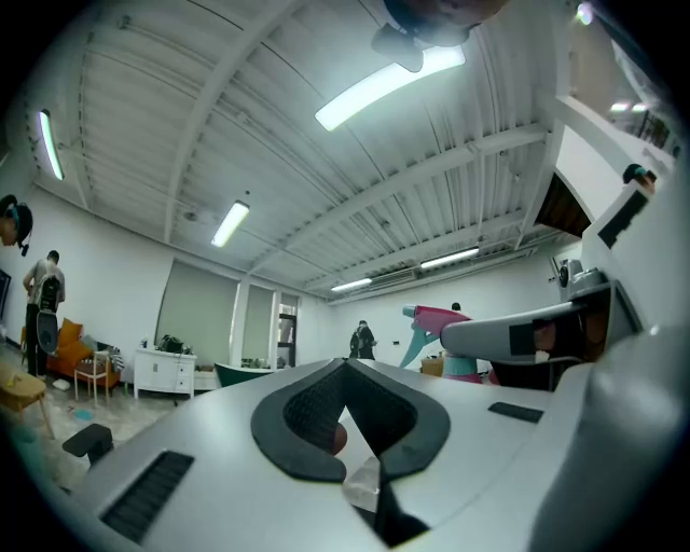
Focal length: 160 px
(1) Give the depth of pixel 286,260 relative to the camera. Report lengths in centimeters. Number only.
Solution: 351.8
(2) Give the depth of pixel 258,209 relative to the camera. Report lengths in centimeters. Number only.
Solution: 209.4
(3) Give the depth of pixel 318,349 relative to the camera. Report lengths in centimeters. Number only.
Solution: 489.0
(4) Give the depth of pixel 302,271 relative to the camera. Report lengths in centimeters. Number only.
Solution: 406.6
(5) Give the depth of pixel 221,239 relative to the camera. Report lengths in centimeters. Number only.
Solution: 210.5
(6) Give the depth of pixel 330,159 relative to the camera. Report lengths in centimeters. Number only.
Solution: 151.5
